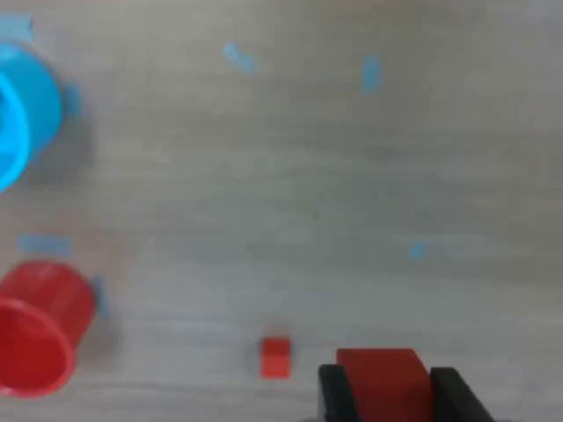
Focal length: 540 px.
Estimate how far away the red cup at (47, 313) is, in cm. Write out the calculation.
True size ≈ 10.4 cm
Edges: (47, 261), (47, 393)
Size in the image = 393 − 261 = 132 px
Distance from the camera = focal length × true size / size in the image = 540 × 10.4 / 132 = 42.5 cm
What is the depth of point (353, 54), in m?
0.37
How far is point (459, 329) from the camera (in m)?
0.47
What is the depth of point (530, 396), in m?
0.50
